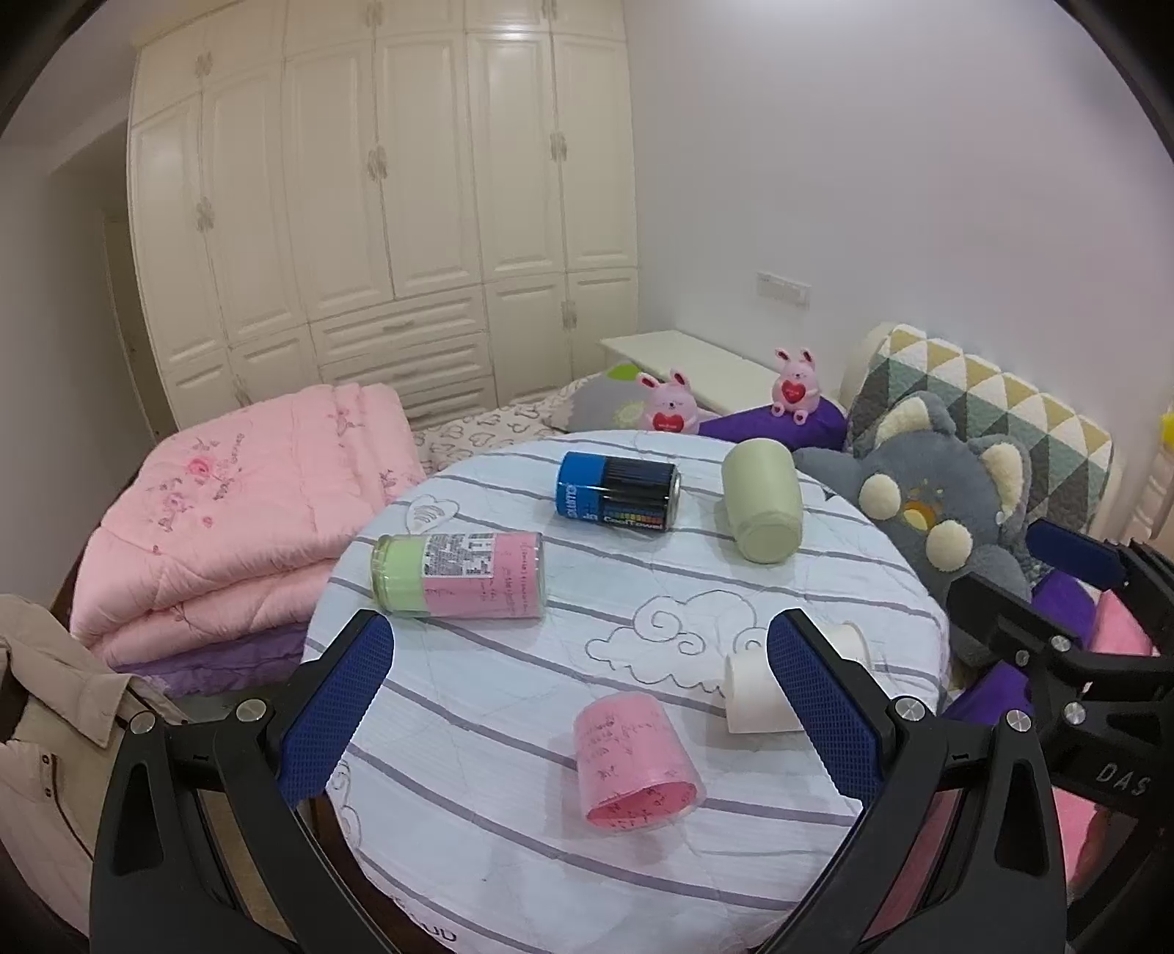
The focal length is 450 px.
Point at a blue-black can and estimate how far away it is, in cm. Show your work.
Position in the image: (625, 492)
Edges: (557, 482), (678, 499)
Apparent size = sqrt((678 - 557)^2 + (499 - 482)^2) = 122 px
True size ≈ 11.1 cm
Distance from the camera = focal length * true size / apparent size = 450 * 11.1 / 122 = 40.9 cm
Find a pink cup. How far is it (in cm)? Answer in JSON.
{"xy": [637, 776], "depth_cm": 17.5}
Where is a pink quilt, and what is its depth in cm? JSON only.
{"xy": [226, 538], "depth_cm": 67.0}
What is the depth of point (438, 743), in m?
0.250
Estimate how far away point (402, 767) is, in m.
0.232
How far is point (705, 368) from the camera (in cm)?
150.3
